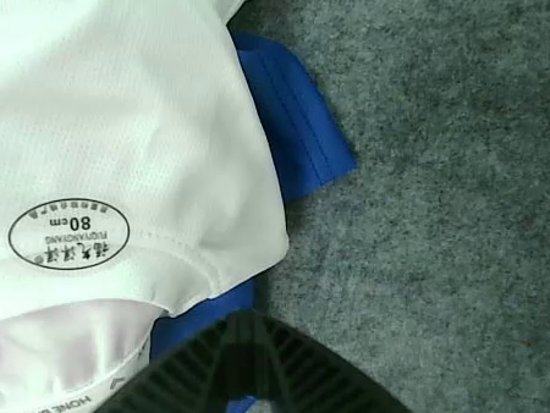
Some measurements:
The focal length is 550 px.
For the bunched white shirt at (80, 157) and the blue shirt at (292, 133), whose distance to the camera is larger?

the blue shirt

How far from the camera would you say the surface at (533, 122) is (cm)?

about 22.9 centimeters

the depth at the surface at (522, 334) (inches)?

about 9.4 inches

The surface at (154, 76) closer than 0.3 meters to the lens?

yep

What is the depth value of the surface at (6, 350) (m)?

about 0.172 meters

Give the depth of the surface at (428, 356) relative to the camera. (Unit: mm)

about 242 millimeters

